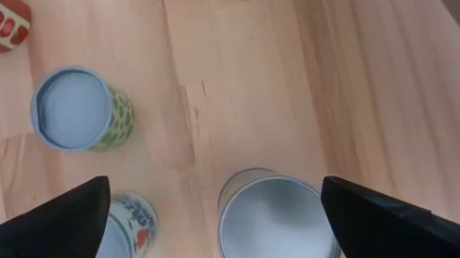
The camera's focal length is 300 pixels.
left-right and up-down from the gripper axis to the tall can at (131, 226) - 51 millimetres to the left, then 73 millimetres down
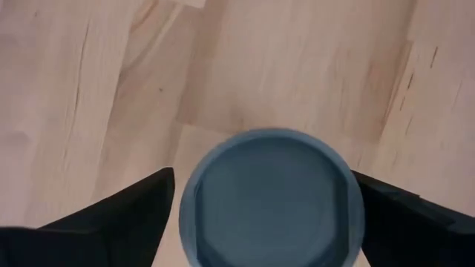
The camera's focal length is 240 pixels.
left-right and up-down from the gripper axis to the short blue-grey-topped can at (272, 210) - 4 millimetres to the right, then 2 millimetres down
